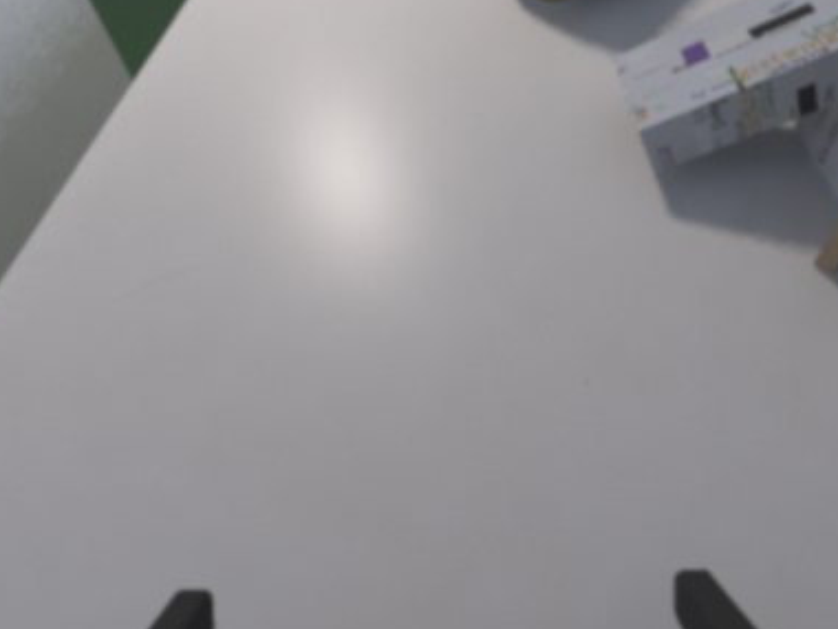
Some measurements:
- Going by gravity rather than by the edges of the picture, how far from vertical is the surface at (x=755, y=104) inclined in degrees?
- around 0°
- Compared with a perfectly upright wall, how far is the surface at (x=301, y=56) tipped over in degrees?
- around 90°
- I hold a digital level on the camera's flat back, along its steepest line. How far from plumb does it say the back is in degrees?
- around 56°
